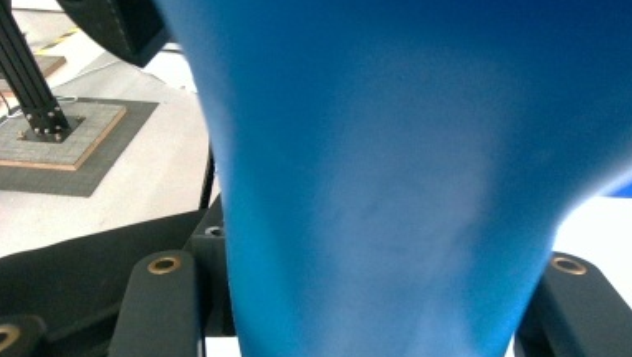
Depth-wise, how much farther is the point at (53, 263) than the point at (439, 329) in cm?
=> 26.1cm.
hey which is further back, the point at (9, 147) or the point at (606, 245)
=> The point at (9, 147).
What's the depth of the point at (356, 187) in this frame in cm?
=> 4.9cm.
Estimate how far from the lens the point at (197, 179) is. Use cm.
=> 121.8cm.
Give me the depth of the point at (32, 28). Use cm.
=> 221.7cm.
